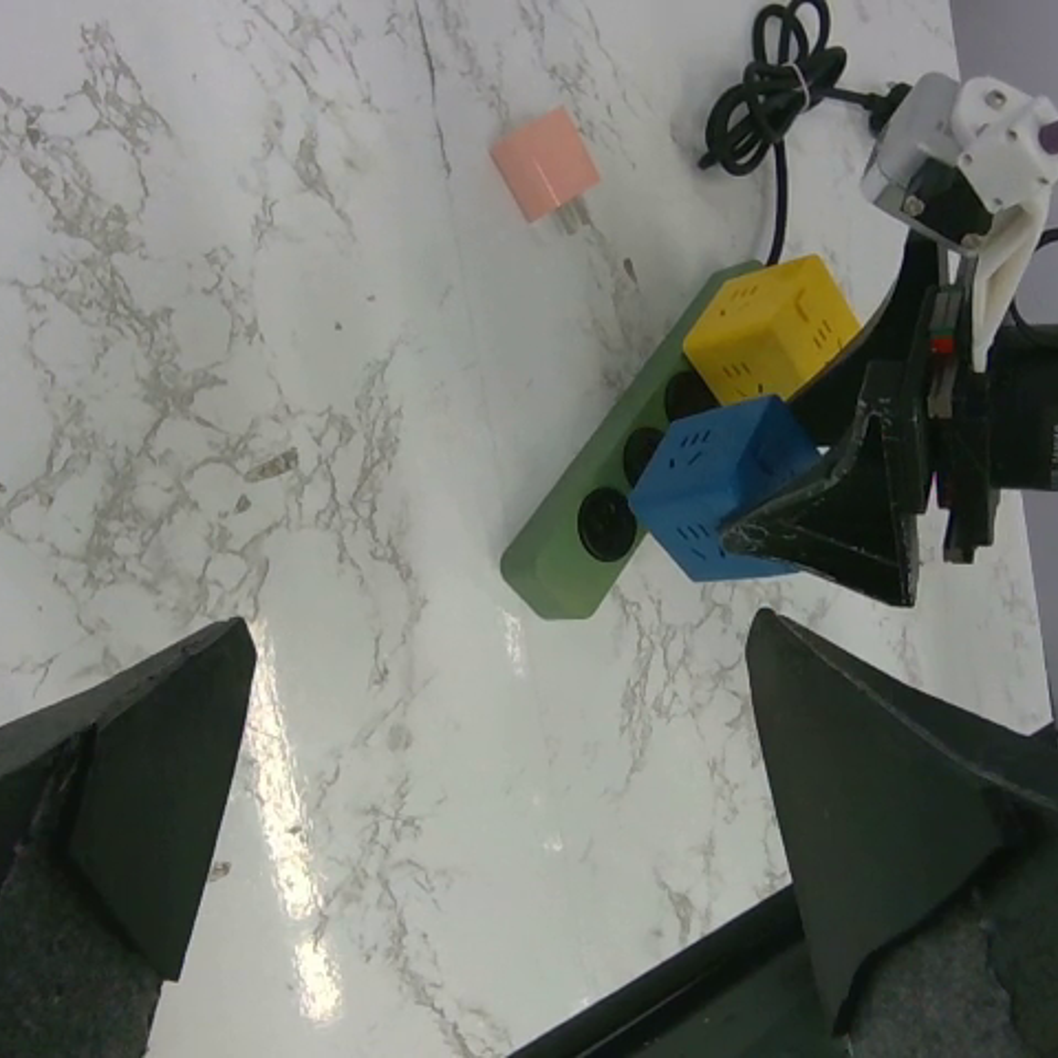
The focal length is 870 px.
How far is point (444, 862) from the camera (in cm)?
40.4
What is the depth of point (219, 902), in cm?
34.7
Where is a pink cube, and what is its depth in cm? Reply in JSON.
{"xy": [545, 164], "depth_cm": 42.7}
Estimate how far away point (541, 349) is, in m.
0.451
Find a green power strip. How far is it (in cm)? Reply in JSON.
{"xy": [565, 560], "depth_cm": 41.6}
